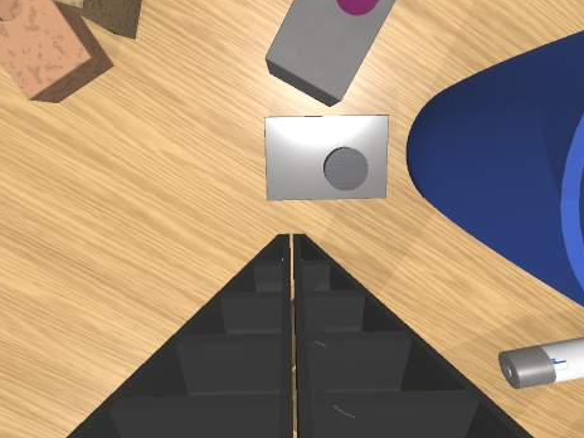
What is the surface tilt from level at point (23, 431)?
0°
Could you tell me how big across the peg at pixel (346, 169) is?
0.022 metres
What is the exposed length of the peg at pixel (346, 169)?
0.009 metres
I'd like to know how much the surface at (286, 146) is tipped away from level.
0°
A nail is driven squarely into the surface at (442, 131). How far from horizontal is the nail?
3°
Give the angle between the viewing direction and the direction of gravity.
14°
